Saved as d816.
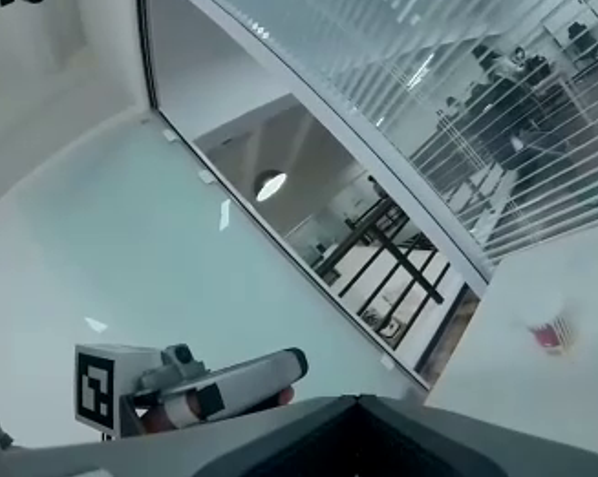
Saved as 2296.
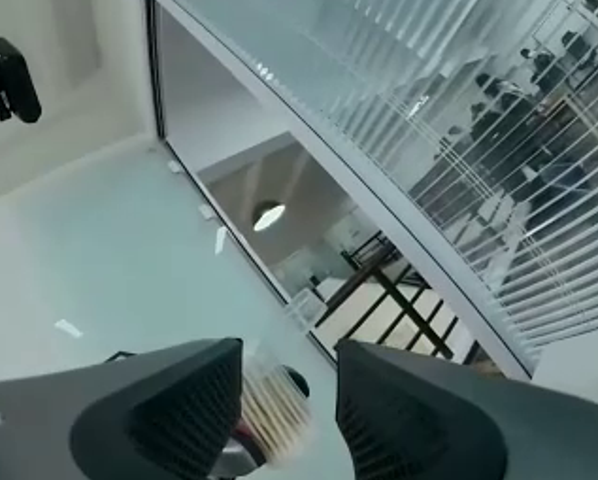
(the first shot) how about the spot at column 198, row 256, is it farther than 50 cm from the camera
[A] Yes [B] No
[A] Yes
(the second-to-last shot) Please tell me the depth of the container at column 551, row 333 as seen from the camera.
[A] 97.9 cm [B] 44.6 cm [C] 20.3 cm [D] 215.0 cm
[C] 20.3 cm
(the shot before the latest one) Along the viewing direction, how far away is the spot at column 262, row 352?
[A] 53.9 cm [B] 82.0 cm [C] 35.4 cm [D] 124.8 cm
[D] 124.8 cm
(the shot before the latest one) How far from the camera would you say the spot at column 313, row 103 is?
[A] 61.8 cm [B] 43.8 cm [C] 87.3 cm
[A] 61.8 cm
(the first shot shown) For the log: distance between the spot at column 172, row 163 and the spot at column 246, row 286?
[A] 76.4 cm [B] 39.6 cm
[A] 76.4 cm
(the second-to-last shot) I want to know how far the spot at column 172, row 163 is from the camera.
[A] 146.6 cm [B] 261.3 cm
[A] 146.6 cm
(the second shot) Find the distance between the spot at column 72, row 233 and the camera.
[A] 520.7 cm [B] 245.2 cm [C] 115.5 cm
[C] 115.5 cm
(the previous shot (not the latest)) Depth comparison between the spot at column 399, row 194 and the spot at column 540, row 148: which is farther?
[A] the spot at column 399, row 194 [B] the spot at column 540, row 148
[A] the spot at column 399, row 194
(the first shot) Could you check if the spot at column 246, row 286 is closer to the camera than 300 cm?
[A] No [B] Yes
[B] Yes
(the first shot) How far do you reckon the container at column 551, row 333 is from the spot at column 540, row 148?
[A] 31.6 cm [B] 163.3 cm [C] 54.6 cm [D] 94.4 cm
[A] 31.6 cm
